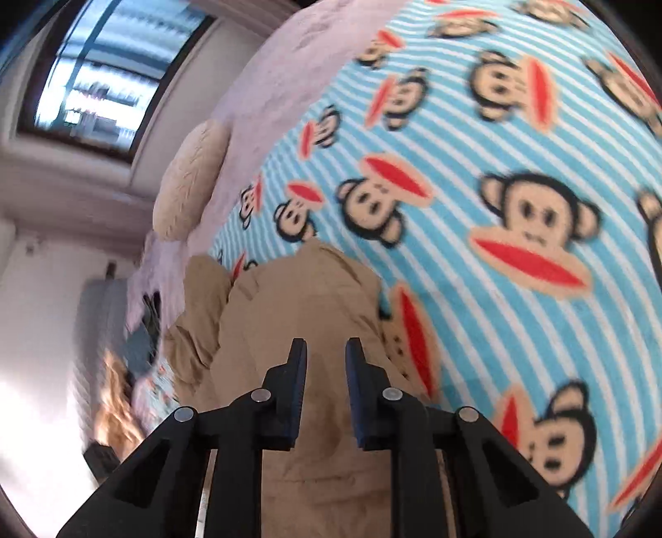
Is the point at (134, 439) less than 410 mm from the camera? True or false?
false
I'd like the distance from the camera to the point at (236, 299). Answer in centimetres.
26.2 cm
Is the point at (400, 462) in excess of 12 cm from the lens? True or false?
false
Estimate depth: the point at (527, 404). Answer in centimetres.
9.6 cm
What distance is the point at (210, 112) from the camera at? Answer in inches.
50.3 in
